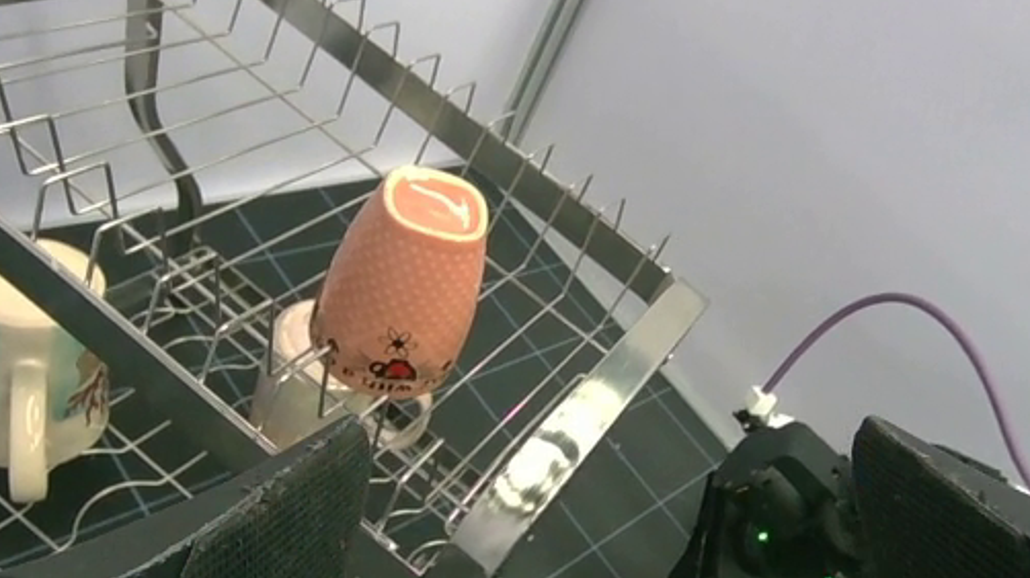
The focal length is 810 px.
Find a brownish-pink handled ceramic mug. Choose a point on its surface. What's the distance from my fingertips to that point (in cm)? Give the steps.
Where the fingertips would meet: at (609, 441), depth ≈ 14.9 cm
Brownish-pink handled ceramic mug: at (401, 296), depth ≈ 32.3 cm
Forward = object depth − fingertip depth = 32.3 − 14.9 = 17.4 cm
Right of the fingertips ≈ -8.7 cm
Down from the fingertips ≈ -3.7 cm
Total distance = √(forward² + right² + down²) = √(17.4² + (-8.7)² + (-3.7)²) = 19.8 cm
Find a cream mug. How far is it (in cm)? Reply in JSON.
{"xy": [40, 390], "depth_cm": 48.3}
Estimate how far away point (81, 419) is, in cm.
53.6
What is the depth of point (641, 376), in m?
0.330
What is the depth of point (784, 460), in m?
0.500
